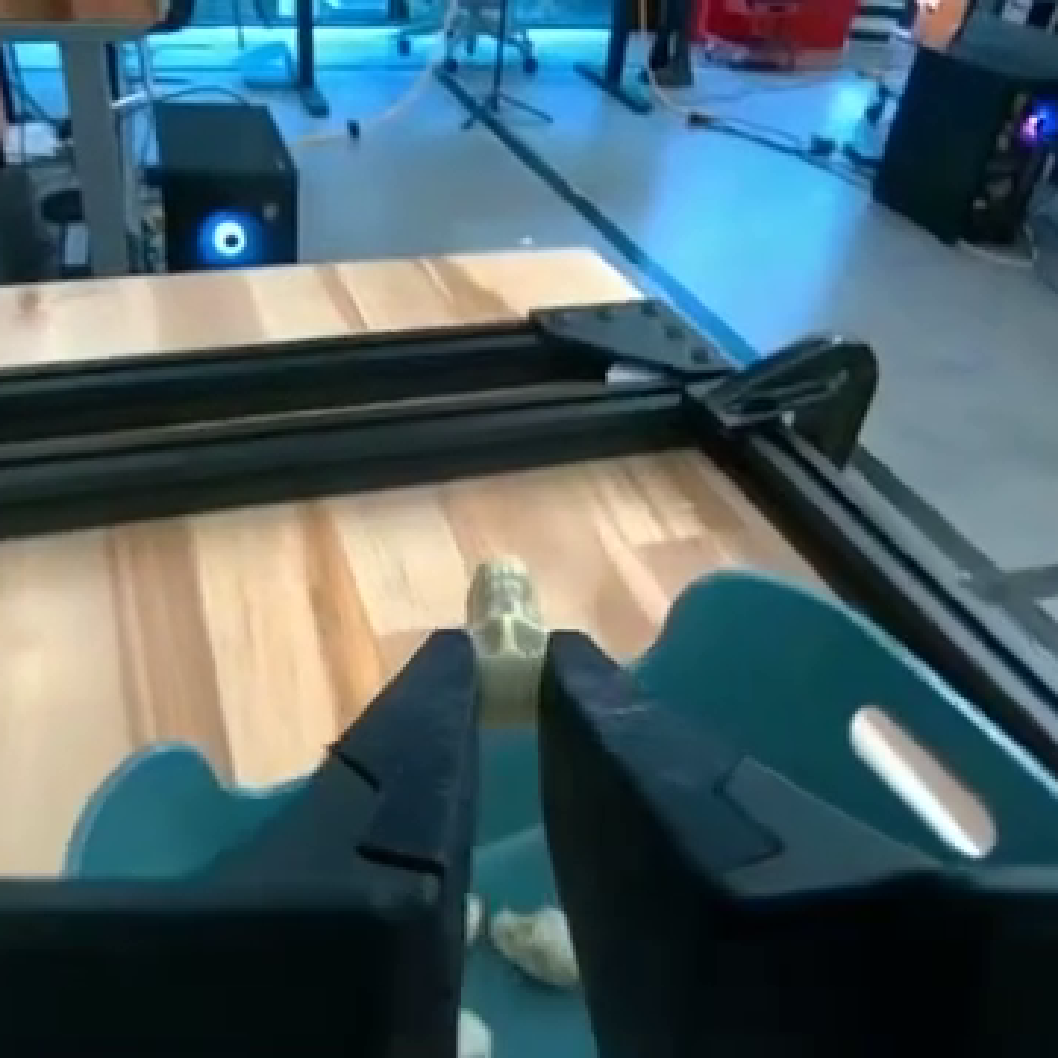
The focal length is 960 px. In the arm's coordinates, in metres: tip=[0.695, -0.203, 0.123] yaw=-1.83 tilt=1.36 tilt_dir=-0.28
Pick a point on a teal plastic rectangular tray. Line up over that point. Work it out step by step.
Teal plastic rectangular tray: pixel (792, 736)
Where the gripper would land: below the image
Error right in the image ≈ 0.071 m
Error up in the image ≈ 0.065 m
Image right, in the arm's axes = (cos(yaw), sin(yaw)) = (cos(-1.83), sin(-1.83)) = (-0.256, -0.967)
Image up, in the arm's axes = (-sin(yaw), cos(yaw)) = (0.967, -0.256)
Move = error right * image right + error up * image up = 0.071 * (-0.256, -0.967) + 0.065 * (0.967, -0.256) = (0.045, -0.085) m
Target = tip + move = (0.695, -0.203) + (0.045, -0.085) = (0.740, -0.288) m
Distance to move = sqrt(0.045^2 + (-0.085)^2) = 0.096 m
Already lined up (within 0.02 m)? 0.096 >= 0.02, so no
